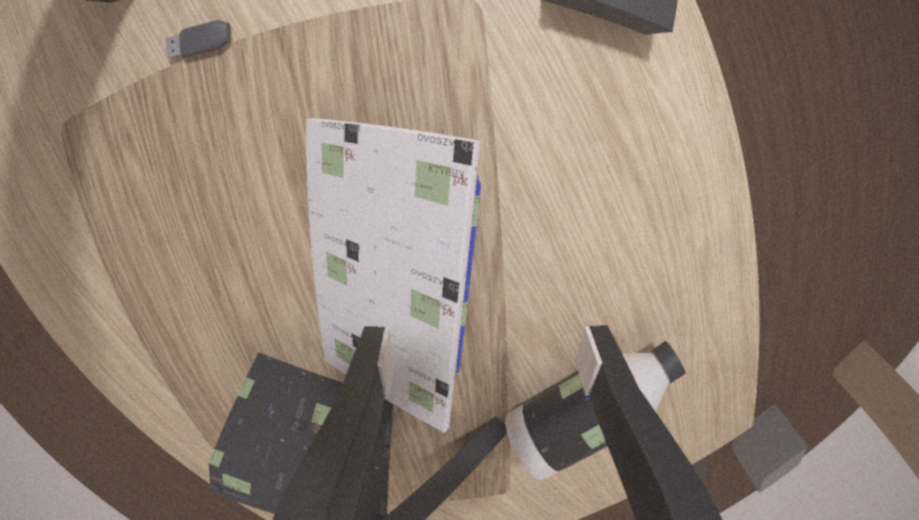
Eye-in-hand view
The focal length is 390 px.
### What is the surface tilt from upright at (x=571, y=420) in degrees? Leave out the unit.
35

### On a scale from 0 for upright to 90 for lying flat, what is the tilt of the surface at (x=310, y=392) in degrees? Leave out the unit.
0

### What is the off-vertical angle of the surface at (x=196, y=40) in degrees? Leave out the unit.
90

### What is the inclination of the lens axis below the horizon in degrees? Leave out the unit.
63

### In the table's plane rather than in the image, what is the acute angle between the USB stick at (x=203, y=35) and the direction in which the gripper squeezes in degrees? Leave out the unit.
0

